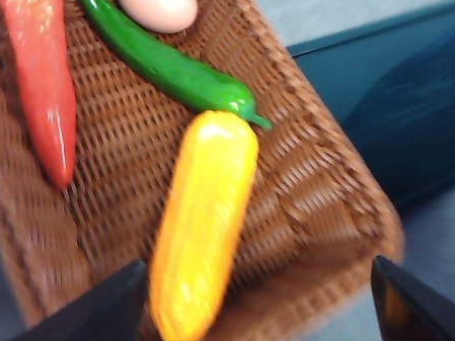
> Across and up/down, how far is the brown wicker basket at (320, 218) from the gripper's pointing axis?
right 1.5 in, down 2.8 in
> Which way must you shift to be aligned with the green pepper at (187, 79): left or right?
left
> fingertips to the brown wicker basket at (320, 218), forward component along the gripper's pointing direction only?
around 6.5 in
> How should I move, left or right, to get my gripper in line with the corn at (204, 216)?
left
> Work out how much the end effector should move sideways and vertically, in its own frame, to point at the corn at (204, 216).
left 1.3 in, down 1.9 in
